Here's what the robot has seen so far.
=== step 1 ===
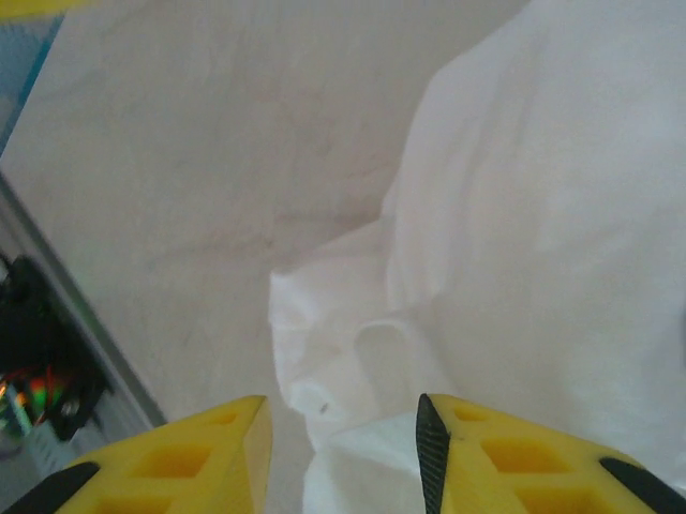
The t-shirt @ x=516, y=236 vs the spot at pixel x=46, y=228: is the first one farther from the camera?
No.
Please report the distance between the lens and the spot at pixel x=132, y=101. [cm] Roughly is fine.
38
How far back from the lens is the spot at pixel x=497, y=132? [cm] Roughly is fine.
21
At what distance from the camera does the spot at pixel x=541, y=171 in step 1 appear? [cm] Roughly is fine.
20
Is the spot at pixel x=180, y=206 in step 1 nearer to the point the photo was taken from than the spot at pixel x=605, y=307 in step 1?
No.
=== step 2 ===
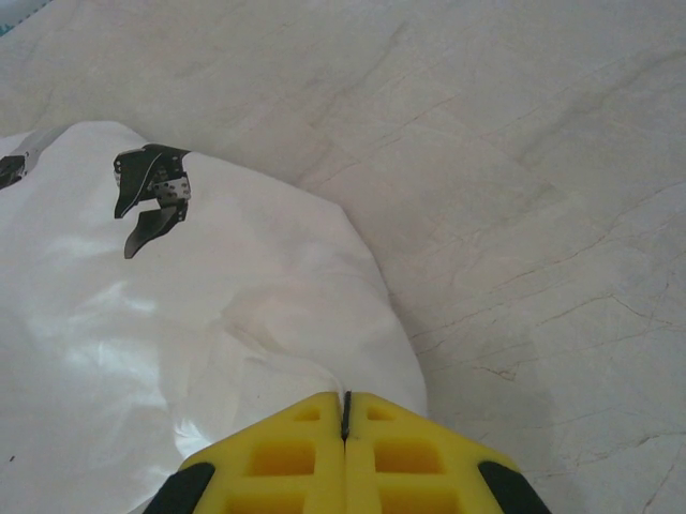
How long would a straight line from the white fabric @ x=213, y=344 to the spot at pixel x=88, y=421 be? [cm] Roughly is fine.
13
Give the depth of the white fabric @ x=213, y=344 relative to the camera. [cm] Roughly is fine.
24
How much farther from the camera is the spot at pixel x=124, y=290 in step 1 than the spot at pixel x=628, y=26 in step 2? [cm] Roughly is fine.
11
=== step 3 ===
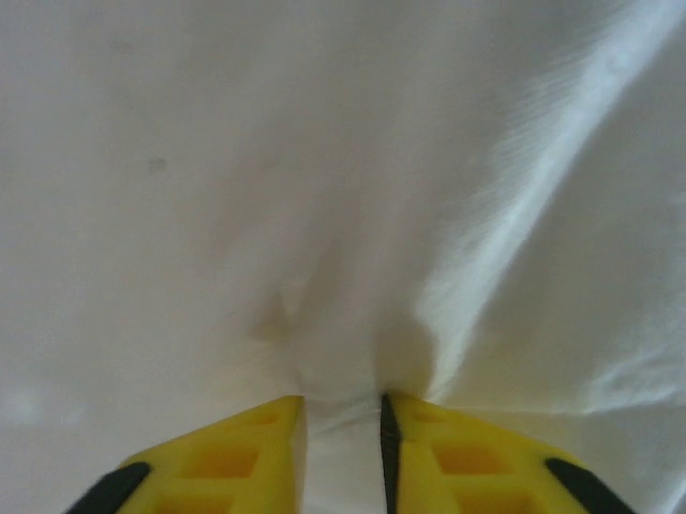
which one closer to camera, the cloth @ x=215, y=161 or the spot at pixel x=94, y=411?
cloth @ x=215, y=161
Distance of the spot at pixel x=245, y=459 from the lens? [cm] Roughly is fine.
7
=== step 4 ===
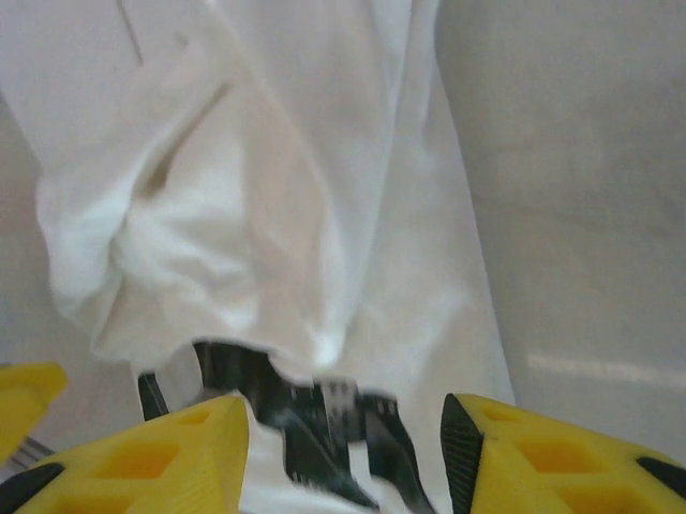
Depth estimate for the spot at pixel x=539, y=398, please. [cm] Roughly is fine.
15
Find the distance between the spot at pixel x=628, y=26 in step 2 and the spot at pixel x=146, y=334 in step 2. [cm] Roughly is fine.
34
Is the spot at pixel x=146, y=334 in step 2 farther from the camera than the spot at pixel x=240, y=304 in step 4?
Yes.
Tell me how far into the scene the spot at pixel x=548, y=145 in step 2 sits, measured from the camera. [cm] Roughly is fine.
23
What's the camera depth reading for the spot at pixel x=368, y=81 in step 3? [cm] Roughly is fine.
6
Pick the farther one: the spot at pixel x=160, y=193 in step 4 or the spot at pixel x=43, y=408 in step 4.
spot at pixel x=43, y=408 in step 4
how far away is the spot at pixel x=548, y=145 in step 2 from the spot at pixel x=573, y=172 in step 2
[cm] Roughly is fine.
2
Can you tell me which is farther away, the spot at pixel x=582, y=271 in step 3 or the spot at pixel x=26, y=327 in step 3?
spot at pixel x=26, y=327 in step 3
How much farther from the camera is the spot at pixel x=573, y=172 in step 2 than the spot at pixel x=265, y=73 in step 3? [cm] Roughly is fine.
16
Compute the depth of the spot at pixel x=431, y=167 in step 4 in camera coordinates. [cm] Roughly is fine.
14
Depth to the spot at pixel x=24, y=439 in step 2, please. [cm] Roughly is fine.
31
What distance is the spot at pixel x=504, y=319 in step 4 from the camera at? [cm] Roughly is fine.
15
